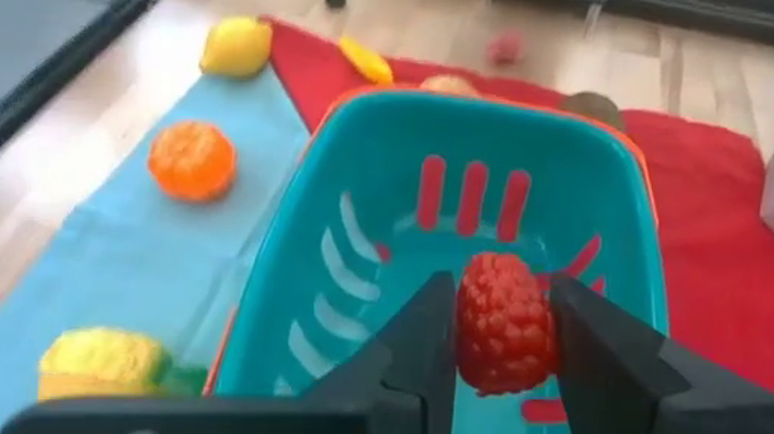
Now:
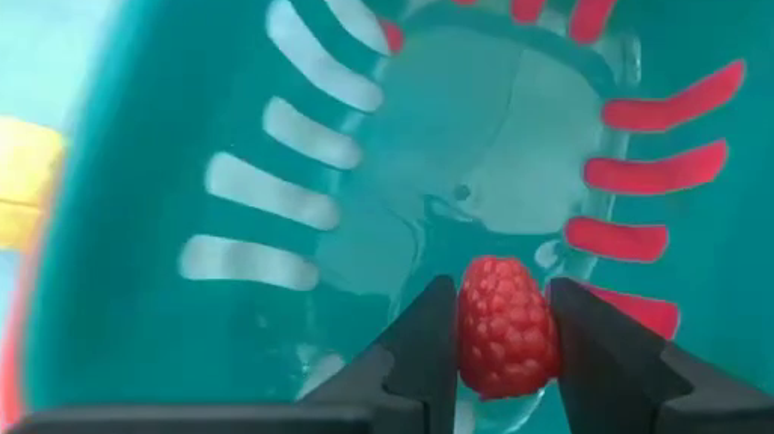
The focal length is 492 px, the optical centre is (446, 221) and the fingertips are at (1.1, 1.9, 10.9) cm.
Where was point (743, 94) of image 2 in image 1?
[603, 248]
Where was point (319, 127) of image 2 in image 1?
[341, 317]
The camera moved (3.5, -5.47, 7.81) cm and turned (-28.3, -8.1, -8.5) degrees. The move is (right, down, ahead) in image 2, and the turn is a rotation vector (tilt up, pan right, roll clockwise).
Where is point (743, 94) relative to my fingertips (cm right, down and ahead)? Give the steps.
Match in image 1: (603, 248)
Lens distortion: small
Corrected for the turn = (603, 248) rotated by (28.3, 8.1, 8.5) degrees = (717, 18)
Parallax in y = 18 - 94 = -76 px
Pixels from centre = 18 - 221 = -203 px
Depth = (focal length * move down - pixels from centre * move ahead) / parallax = (492 * (-5.47) - (-203) * 7.81) / (-76) = (-2691.24 - (-1585.43)) / (-76) = -1105.81 / (-76) = 14.6 cm
Right of the camera = (x - centre x) * depth / focal length = (743 - 446) * 14.6 / 492 = 8.8 cm
Down from the camera = (y - centre y) * depth / focal length = (94 - 221) * 14.6 / 492 = -3.8 cm
From the fingertips = (right, down, depth) - fingertips = (8.8, -3.8, 14.6) - (1.1, 1.9, 10.9) = (7.7, -5.7, 3.7) cm
If I closed now, would that point be between the fingertips? no
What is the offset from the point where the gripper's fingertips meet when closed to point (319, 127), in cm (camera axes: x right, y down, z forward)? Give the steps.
Match in image 1: (341, 317)
Lens distortion: small
Corrected for the turn = (341, 317) rotated by (28.3, 8.1, 8.5) degrees = (416, 57)
Parallax in x = 416 - 319 = 97 px
Pixels from centre = 416 - 446 = -30 px
Depth = (focal length * move right - pixels from centre * move ahead) / parallax = (492 * 3.5 - (-30) * 7.81) / 97 = (1722 - (-234.3)) / 97 = 1956.3 / 97 = 20.2 cm
Right of the camera = (x - centre x) * depth / focal length = (319 - 446) * 20.2 / 492 = -5.2 cm
Down from the camera = (y - centre y) * depth / focal length = (127 - 221) * 20.2 / 492 = -3.9 cm
From the fingertips = (right, down, depth) - fingertips = (-5.2, -3.9, 20.2) - (1.1, 1.9, 10.9) = (-6.3, -5.8, 9.3) cm
If I closed now, would that point be between the fingertips? no
